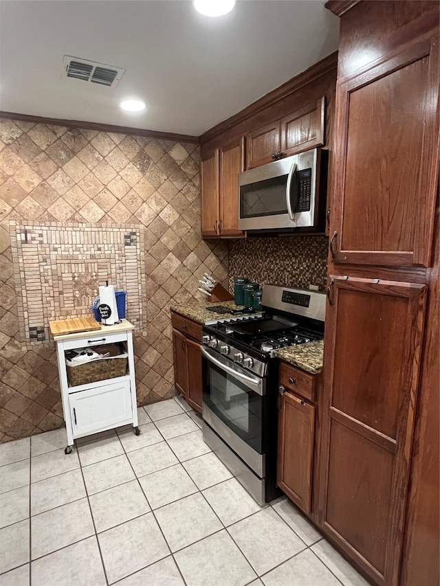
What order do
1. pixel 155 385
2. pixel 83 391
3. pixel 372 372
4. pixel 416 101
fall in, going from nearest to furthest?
pixel 416 101 → pixel 372 372 → pixel 83 391 → pixel 155 385

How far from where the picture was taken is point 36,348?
260cm

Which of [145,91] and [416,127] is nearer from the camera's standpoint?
[416,127]

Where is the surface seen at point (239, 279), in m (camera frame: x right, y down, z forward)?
(0.18, -0.12, 3.02)

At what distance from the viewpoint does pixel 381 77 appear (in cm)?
120

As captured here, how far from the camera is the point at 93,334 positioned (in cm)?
240

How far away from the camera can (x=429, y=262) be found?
1094mm

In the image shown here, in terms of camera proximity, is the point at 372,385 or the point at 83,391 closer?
the point at 372,385

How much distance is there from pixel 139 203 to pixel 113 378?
4.77 feet

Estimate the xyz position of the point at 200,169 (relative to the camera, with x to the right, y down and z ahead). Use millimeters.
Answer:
(-178, -1125, 3045)

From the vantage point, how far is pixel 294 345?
1.88 metres

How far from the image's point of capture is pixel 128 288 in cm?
291

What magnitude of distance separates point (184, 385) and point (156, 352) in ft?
1.31

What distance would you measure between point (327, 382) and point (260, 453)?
65 centimetres

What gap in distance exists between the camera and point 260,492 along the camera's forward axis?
1907 millimetres

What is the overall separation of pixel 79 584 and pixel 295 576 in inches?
38.6

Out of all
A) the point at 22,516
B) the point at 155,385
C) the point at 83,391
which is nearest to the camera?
the point at 22,516

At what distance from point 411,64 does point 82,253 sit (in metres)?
2.39

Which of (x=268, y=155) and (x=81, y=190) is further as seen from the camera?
(x=81, y=190)

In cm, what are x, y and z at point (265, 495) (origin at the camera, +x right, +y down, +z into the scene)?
(26, 116, 192)

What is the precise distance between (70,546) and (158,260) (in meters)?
2.06

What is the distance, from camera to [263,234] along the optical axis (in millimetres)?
2381

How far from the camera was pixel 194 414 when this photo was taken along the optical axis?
9.73ft
